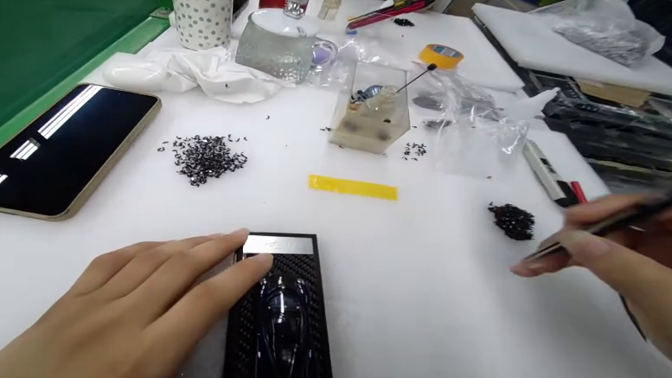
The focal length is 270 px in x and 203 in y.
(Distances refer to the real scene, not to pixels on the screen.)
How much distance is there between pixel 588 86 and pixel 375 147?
2.037 ft

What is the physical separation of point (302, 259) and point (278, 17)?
1.063 feet

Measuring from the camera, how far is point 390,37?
19.72 inches

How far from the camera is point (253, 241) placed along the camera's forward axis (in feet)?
0.596

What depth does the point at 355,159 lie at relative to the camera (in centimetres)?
27.5

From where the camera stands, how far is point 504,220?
0.941 feet

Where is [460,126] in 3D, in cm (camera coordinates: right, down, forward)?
(13.0, -9.1, 33.4)

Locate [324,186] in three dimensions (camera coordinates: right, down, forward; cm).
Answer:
(-1.2, -0.3, 23.8)

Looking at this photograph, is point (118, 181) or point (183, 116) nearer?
point (118, 181)

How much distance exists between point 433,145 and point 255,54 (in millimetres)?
248

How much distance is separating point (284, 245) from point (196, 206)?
7.4 cm

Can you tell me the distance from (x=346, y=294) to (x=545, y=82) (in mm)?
725

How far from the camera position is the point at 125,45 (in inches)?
11.77

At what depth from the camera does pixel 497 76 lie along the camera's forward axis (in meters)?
0.527

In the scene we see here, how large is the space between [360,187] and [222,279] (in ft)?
0.521

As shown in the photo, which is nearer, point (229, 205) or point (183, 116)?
point (229, 205)

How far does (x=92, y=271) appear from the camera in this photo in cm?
11.7

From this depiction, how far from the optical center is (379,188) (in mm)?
259

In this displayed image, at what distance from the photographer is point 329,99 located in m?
0.322

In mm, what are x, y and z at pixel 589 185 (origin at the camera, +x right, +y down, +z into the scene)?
(264, -7, 371)
